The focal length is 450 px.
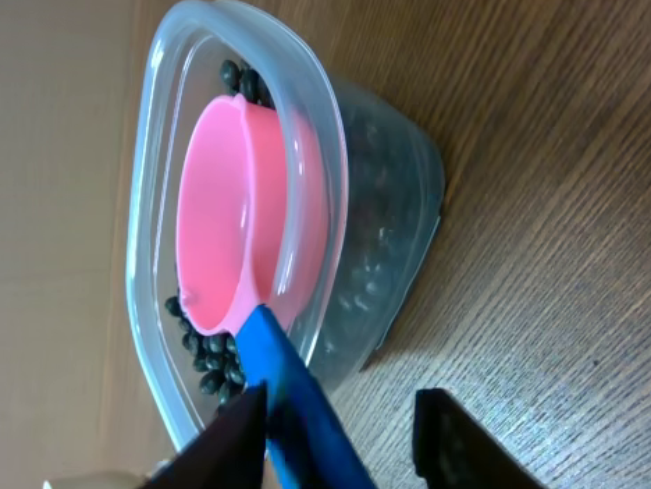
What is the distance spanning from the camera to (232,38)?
0.397 ft

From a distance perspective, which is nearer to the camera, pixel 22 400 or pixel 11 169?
pixel 11 169

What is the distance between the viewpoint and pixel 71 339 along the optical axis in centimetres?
59.6

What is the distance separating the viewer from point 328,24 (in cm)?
20.3

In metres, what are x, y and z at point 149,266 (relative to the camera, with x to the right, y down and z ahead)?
(-0.083, 0.010, 0.217)

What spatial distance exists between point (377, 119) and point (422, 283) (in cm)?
6.7

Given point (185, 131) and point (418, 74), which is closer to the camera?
point (418, 74)

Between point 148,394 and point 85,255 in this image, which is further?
point 85,255

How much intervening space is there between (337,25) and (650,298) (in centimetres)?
16.1

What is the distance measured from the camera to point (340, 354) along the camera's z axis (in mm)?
165

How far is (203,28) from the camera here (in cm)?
15.0

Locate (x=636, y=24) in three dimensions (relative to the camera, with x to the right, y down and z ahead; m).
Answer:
(0.078, -0.055, 0.109)

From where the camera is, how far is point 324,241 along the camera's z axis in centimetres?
10.7

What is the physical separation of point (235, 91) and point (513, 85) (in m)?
0.100

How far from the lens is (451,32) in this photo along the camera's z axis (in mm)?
152

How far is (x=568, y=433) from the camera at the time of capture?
0.432ft

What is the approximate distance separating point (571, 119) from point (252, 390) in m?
0.111

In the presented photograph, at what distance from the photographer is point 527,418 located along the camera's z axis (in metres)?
0.142

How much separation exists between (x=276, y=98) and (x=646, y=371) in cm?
11.7

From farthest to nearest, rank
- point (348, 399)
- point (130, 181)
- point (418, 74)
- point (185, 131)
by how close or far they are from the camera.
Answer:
point (130, 181)
point (348, 399)
point (185, 131)
point (418, 74)

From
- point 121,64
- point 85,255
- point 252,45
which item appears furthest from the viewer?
point 85,255

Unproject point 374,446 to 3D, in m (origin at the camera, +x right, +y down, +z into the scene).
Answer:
(0.023, 0.091, 0.203)

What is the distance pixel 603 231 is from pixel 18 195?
0.512 meters
